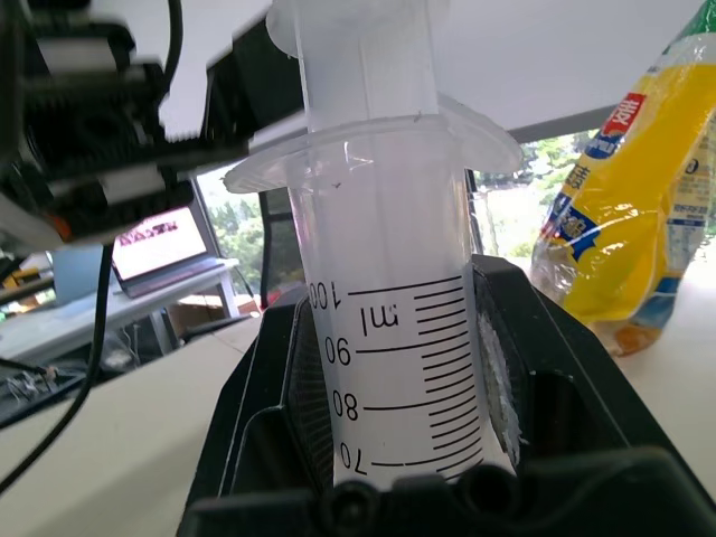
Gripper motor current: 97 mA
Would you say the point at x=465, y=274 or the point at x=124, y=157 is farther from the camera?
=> the point at x=124, y=157
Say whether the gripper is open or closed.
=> The gripper is partly open, with its jaws closed around an object between them.
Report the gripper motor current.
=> 97 mA
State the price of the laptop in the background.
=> Can't tell from the photo.
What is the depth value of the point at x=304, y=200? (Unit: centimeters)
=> 8.6 cm
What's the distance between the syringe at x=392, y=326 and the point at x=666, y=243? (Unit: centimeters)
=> 23.9 cm
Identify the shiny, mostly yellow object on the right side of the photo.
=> It is a plastic package with colorful printing on it.
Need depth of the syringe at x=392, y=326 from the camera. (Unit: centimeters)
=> 8.0 cm
